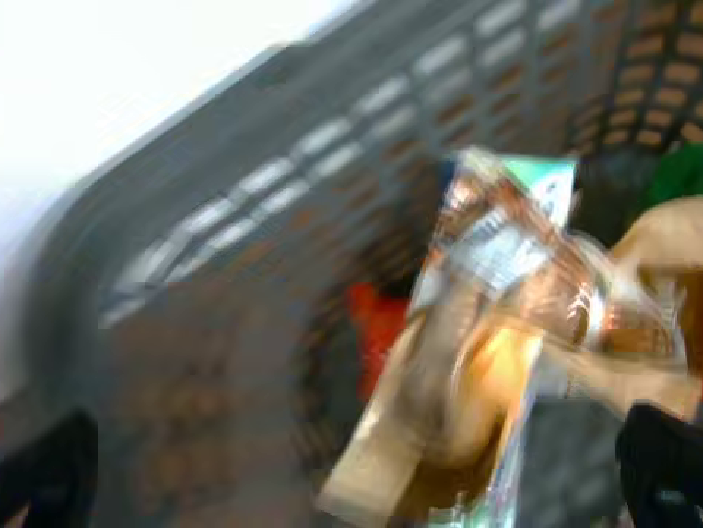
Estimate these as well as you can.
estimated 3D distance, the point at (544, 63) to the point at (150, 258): 25.5 cm
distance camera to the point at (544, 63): 28.7 cm
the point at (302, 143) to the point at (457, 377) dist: 14.5 cm
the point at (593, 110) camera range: 35.4 cm
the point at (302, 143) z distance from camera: 23.8 cm
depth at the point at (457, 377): 24.9 cm
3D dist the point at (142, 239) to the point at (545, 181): 21.3 cm
